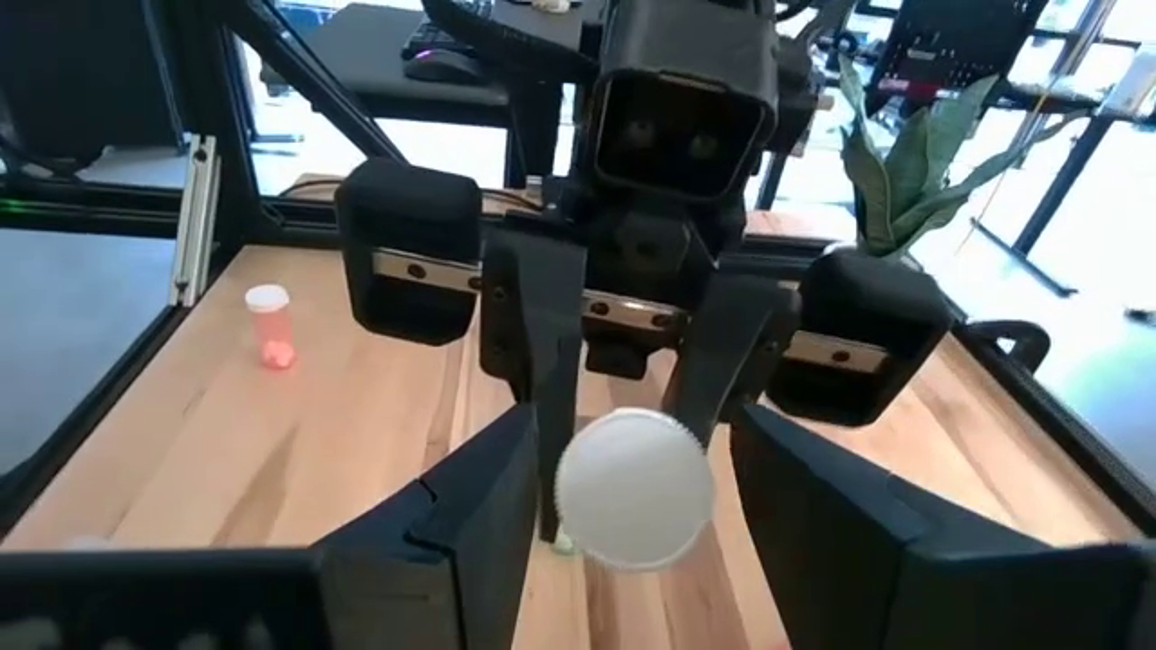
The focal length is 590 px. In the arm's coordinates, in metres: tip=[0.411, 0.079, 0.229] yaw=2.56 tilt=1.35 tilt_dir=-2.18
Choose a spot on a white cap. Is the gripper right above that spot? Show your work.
White cap: at (636, 481)
Going straight down, the gripper lands: below the image
Error right in the image ≈ -0.003 m
Error up in the image ≈ -0.014 m (measured parallel to the ground, though from here the point appears above the landing spot)
Image right, in the arm's axes = (cos(yaw), sin(yaw)) = (cos(2.56), sin(2.56)) = (-0.836, 0.549)
Image up, in the arm's axes = (-sin(yaw), cos(yaw)) = (-0.549, -0.836)
Move = error right · image right + error up · image up = -0.003 · (-0.836, 0.549) + (-0.014) · (-0.549, -0.836) = (0.010, 0.010) m
New position = tip + move = (0.411, 0.079) + (0.010, 0.010) = (0.421, 0.089) m
Length of the move = √(0.010² + 0.010²) = 0.014 m
Lined up (within 0.02 m)? 0.014 < 0.02, so yes
